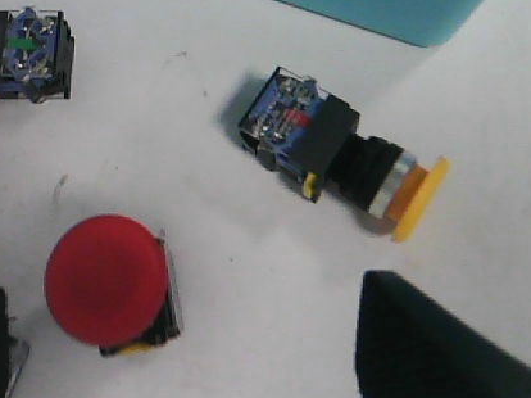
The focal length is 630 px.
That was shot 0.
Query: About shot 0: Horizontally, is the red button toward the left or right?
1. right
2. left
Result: 2
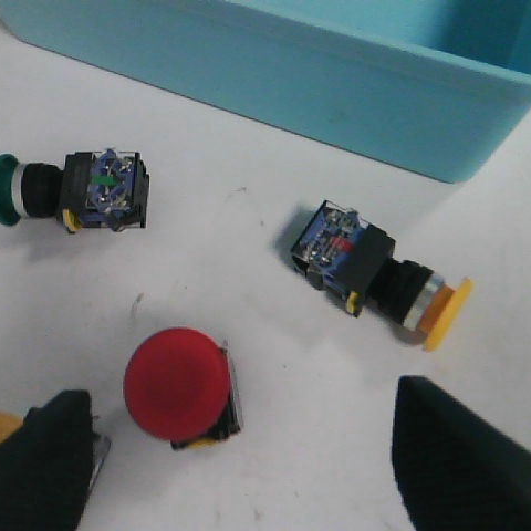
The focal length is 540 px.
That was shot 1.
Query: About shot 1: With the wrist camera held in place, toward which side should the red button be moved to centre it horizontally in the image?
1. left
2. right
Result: 2
